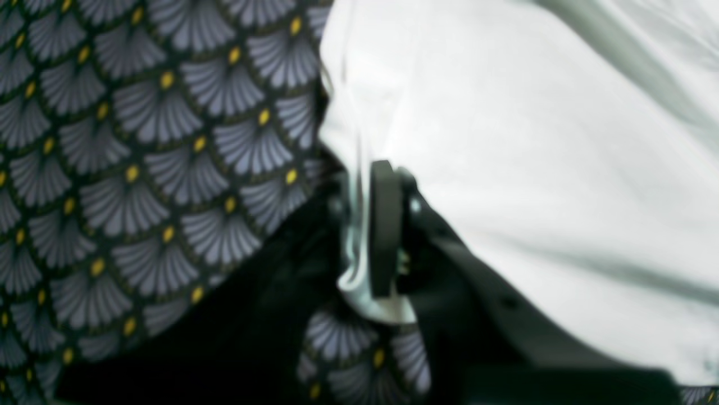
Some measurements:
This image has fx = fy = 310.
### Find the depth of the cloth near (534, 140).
Around 13 centimetres.

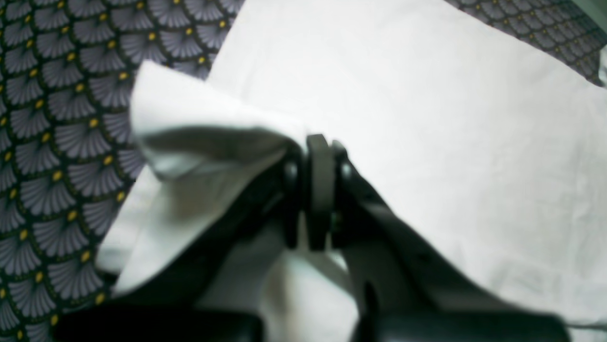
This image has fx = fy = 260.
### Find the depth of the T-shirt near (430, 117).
Around 25 centimetres.

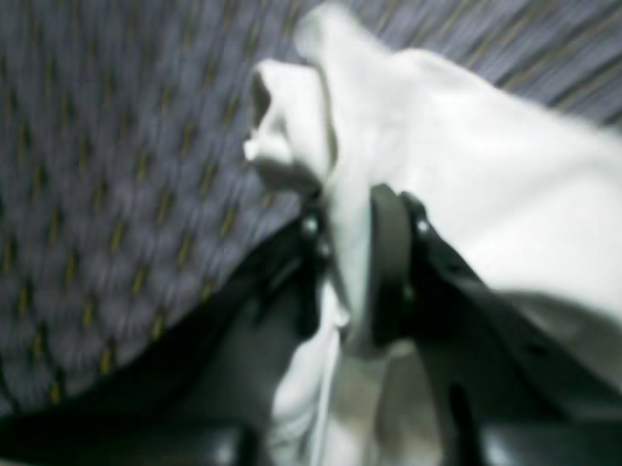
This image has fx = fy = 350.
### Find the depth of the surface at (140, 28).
Around 21 centimetres.

